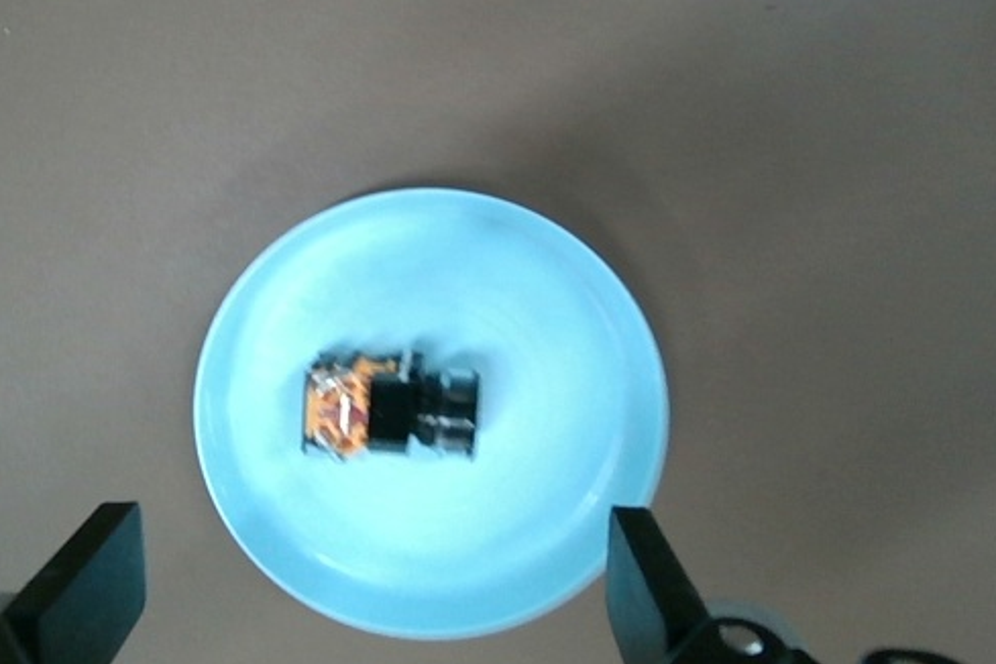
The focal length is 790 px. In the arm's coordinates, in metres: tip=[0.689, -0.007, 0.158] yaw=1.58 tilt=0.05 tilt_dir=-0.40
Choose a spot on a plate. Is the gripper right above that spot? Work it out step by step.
Plate: pixel (438, 550)
Where the gripper would land: (404, 364)
Offset right in the image ≈ 0.012 m
Offset up in the image ≈ -0.086 m
Image right, in the arm's axes = (cos(yaw), sin(yaw)) = (cos(1.58), sin(1.58)) = (-0.009, 1.000)
Image up, in the arm's axes = (-sin(yaw), cos(yaw)) = (-1.000, -0.009)
Move = offset right * image right + offset up * image up = 0.012 * (-0.009, 1.000) + (-0.086) * (-1.000, -0.009) = (0.086, 0.013) m
New position = tip + move = (0.689, -0.007) + (0.086, 0.013) = (0.775, 0.006) m
Distance to move = sqrt(0.086^2 + 0.013^2) = 0.087 m
Lined up (within 0.02 m)? 0.087 >= 0.02, so no
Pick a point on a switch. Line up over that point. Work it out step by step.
Switch: pixel (388, 406)
Where the gripper would land: (404, 364)
Offset right in the image ≈ -0.006 m
Offset up in the image ≈ -0.015 m
Image right, in the arm's axes = (cos(yaw), sin(yaw)) = (cos(1.58), sin(1.58)) = (-0.009, 1.000)
Image up, in the arm's axes = (-sin(yaw), cos(yaw)) = (-1.000, -0.009)
Move = offset right * image right + offset up * image up = -0.006 * (-0.009, 1.000) + (-0.015) * (-1.000, -0.009) = (0.015, -0.006) m
New position = tip + move = (0.689, -0.007) + (0.015, -0.006) = (0.704, -0.013) m
Distance to move = sqrt(0.015^2 + (-0.006)^2) = 0.016 m
Lined up before the move (within 0.02 m)? 0.016 < 0.02, so yes
